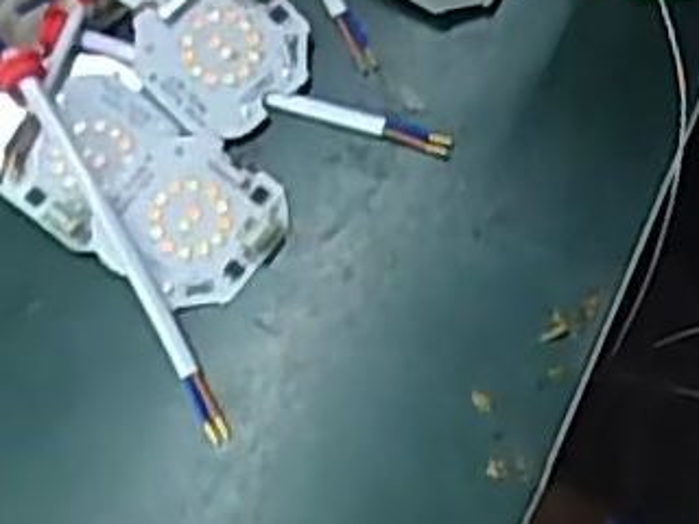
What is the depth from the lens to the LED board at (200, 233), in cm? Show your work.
Edges: (281, 184), (168, 305)
True span parallel to the image plane ≈ 4.8 cm
Apparent span = √((281 - 168)² + (305 - 184)²) = 166 px
Focal length ≈ 1300 px
Distance from the camera = focal length × true span / apparent span = 1300 × 4.8 / 166 = 37.6 cm
